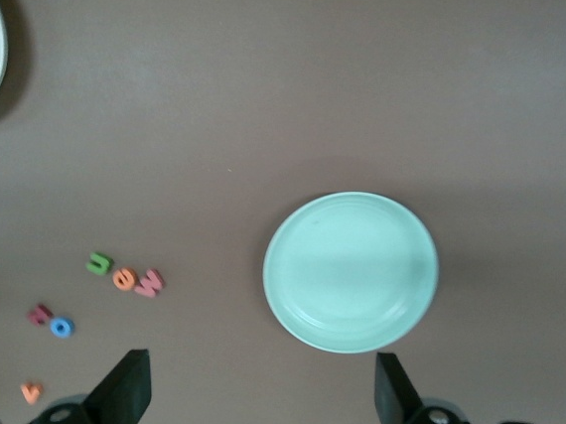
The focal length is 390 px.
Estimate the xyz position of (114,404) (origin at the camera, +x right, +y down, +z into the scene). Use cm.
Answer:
(-5.3, 6.0, 11.9)

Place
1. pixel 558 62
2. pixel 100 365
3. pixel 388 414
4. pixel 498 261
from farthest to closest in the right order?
pixel 100 365
pixel 498 261
pixel 558 62
pixel 388 414

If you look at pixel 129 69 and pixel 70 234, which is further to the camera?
pixel 70 234

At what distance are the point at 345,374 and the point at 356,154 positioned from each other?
28.4 centimetres

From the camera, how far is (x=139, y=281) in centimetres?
47.8

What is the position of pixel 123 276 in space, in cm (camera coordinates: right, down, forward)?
(-19.5, 7.9, 47.2)

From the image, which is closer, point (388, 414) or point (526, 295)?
point (388, 414)

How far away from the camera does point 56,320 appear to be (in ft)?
1.605

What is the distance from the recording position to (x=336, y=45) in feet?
1.342

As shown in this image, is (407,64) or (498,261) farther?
(498,261)

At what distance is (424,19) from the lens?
1.312ft

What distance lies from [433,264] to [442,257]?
0.097ft

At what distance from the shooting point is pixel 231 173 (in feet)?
1.454

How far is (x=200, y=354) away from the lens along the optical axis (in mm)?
497

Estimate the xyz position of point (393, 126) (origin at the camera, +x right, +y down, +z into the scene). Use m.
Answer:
(0.122, -0.094, 0.424)

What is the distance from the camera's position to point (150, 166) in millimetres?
446

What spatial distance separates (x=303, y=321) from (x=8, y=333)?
38.7 centimetres

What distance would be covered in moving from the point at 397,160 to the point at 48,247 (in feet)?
1.419

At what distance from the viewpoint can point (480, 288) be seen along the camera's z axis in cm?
45.8

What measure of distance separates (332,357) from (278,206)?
0.210 metres

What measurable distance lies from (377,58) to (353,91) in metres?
0.042

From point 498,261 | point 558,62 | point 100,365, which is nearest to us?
point 558,62

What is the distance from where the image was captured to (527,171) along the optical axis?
42.7 centimetres
